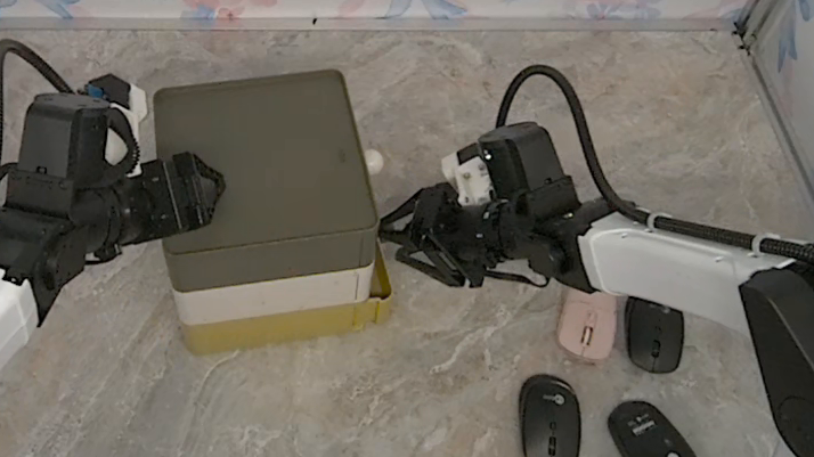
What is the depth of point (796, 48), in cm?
119.5
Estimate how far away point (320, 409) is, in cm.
88.6
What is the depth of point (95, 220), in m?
0.658
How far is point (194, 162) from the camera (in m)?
0.740
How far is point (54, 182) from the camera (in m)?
0.611
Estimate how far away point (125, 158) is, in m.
0.687
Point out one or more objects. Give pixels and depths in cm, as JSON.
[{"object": "three-drawer storage cabinet", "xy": [290, 246], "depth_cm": 77.3}]
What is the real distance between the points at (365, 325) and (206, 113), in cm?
29.9
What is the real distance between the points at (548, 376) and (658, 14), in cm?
62.5
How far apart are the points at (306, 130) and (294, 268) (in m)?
0.138
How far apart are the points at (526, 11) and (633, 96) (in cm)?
20.3
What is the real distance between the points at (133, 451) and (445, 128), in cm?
55.2
